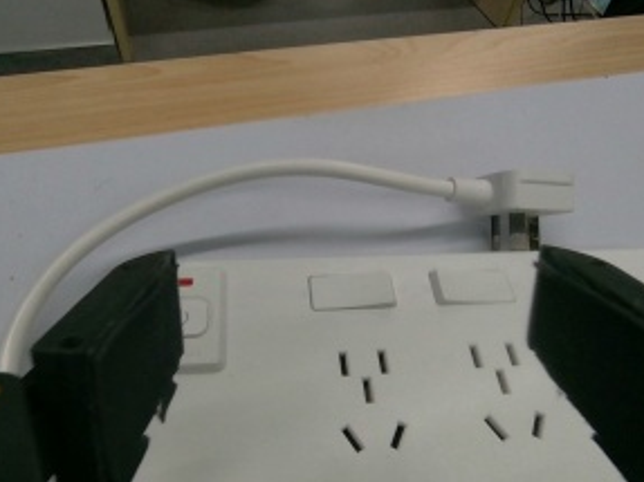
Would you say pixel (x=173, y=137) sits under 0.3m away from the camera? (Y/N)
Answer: Y
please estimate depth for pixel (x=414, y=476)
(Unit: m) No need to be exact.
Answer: 0.14m or so.
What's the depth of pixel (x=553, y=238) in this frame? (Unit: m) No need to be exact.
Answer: Depth: 0.23m.
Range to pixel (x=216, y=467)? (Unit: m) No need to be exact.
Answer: The depth is 0.13m.
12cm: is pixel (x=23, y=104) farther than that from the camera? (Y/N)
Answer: Y
